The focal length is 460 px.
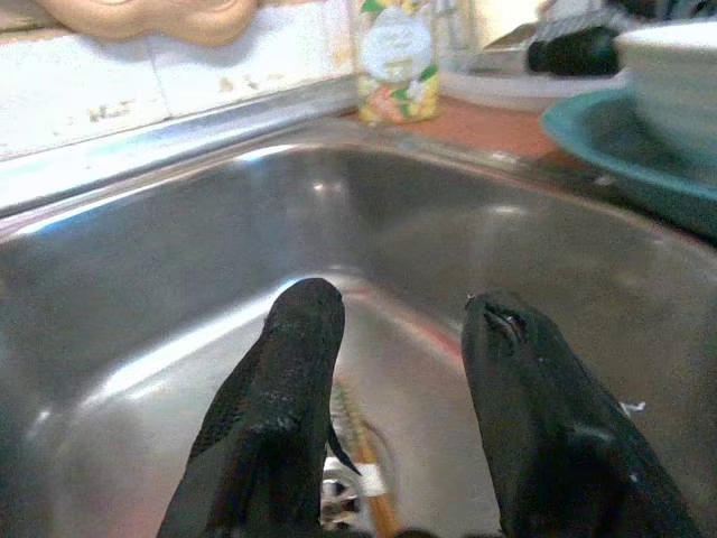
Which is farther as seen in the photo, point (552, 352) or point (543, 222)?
point (543, 222)

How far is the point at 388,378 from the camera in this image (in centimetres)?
37.7

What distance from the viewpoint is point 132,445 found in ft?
1.088

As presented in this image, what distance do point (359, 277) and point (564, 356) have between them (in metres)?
0.372

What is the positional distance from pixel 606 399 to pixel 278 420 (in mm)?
47

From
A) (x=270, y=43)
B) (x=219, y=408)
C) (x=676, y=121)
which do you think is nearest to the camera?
(x=219, y=408)

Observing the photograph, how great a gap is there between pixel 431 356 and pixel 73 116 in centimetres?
36.6

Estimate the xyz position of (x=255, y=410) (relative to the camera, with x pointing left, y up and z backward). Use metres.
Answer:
(0.014, -0.019, -0.061)

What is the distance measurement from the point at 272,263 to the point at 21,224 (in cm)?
19.3

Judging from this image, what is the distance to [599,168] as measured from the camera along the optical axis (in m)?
0.174

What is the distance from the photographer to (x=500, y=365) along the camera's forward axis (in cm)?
7.9

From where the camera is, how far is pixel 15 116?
36.2cm

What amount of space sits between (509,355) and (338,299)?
1.56 inches

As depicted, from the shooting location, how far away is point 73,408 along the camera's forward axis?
34.1 cm

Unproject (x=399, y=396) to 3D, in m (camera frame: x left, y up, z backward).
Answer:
(-0.029, -0.100, -0.362)

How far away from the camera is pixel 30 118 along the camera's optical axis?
0.368 meters

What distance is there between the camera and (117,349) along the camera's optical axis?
36.7cm

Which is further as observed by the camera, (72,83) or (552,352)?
(72,83)

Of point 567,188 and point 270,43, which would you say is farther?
point 270,43

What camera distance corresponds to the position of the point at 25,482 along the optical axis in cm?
29.1

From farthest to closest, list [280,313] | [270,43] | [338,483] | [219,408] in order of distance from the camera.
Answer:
[270,43]
[338,483]
[280,313]
[219,408]

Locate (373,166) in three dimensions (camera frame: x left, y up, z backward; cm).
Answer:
(-0.9, 8.6, -37.6)

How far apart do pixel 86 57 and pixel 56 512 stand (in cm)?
34.3
